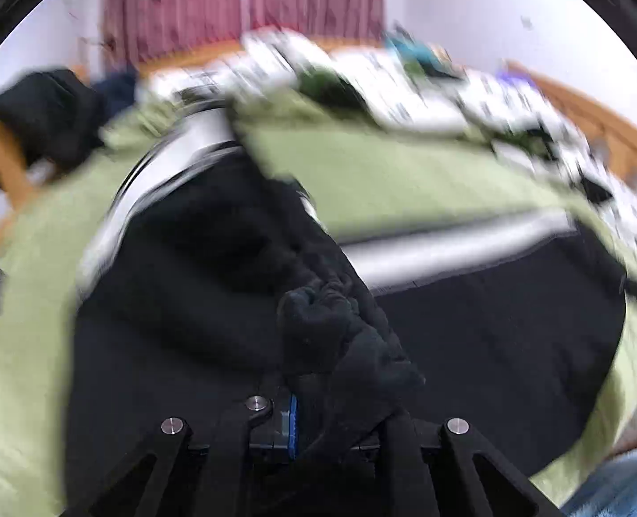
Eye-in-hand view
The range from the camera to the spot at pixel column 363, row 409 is 7.3 cm.
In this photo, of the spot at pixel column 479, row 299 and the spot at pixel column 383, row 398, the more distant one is the spot at pixel column 479, row 299.
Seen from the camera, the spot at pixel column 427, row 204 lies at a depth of 39.2 cm.
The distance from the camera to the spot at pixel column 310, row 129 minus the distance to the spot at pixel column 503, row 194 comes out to 19.2 cm.
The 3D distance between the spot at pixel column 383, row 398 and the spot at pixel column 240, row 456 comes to 4.8 cm.
